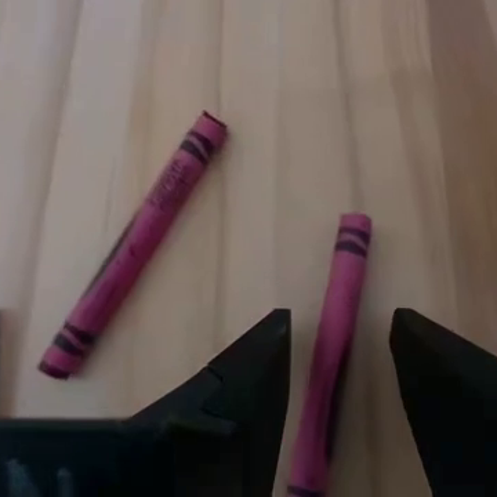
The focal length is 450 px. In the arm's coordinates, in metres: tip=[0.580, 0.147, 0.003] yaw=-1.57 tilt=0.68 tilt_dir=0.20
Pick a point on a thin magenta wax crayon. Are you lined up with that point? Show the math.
Thin magenta wax crayon: pixel (333, 325)
Where the gripper would land if lowered straight down: (352, 330)
Error right in the image ≈ -0.003 m
Error up in the image ≈ 0.000 m
Image right, in the arm's axes = (cos(yaw), sin(yaw)) = (cos(-1.57), sin(-1.57)) = (0.001, -1.000)
Image up, in the arm's axes = (-sin(yaw), cos(yaw)) = (1.000, 0.001)
Move = error right · image right + error up · image up = -0.003 · (0.001, -1.000) + 0.000 · (1.000, 0.001) = (0.000, 0.003) m
New position = tip + move = (0.580, 0.147) + (0.000, 0.003) = (0.580, 0.150) m
Distance to move = √(0.000² + 0.003²) = 0.003 m
Lined up (within 0.02 m)? 0.003 < 0.02, so yes
